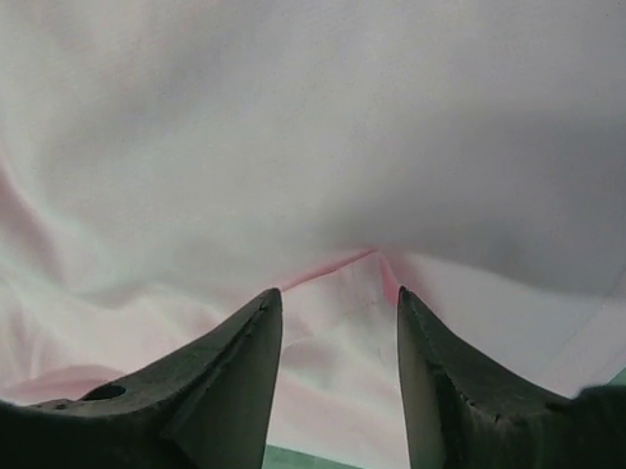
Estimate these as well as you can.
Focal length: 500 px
[request] Where is the cloth seen at (502, 127) left-right relative to the gripper fingers, and how far (cm)?
[reply] right by 4.8cm
[request] Estimate depth: the cloth seen at (502, 127). In cm, please.
[reply] around 14.7cm
